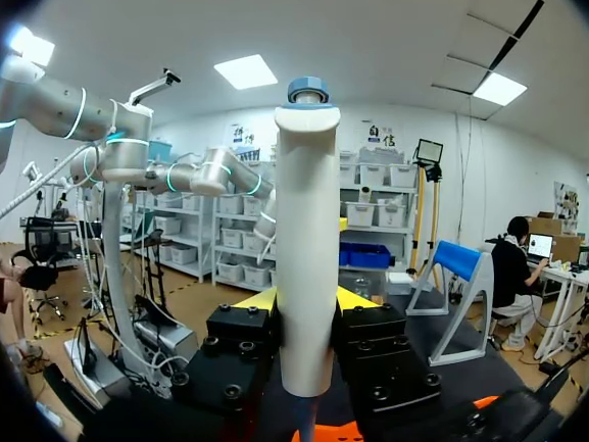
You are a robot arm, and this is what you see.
Which is nearest the camera out of the pipette at <307, 206> and the spot at <154, 219>?
[A] the pipette at <307, 206> [B] the spot at <154, 219>
[A]
which one closer to camera, the spot at <148, 239> or the spot at <387, 147>?
[A] the spot at <148, 239> [B] the spot at <387, 147>
[A]
Looking at this photo, is the spot at <472, 228> or the spot at <184, 180> farther from where the picture was taken?
[A] the spot at <184, 180> [B] the spot at <472, 228>
[B]
Estimate the camera's range to the spot at <357, 55>.
[A] 1.60 m [B] 0.73 m
[A]
